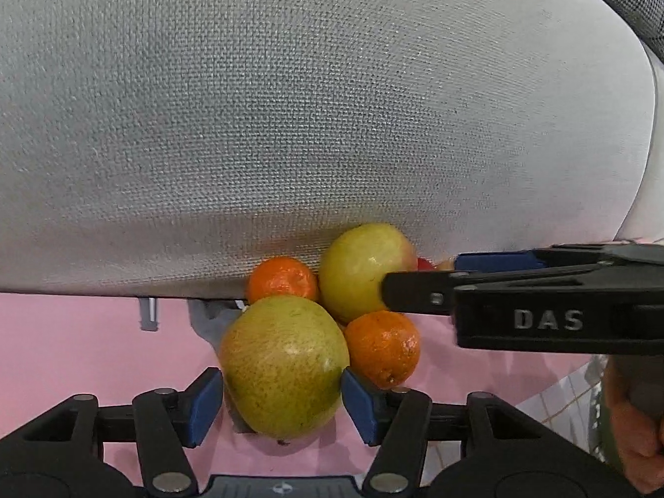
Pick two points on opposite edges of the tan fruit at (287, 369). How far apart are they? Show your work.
Actual size ≈ 6.0 cm
Edge pixels: (264, 298), (308, 432)
Size in the image = sqrt((308 - 264)^2 + (432 - 298)^2) = 141 px
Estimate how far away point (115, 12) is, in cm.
12.6
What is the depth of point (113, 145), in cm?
16.5
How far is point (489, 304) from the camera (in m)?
0.097
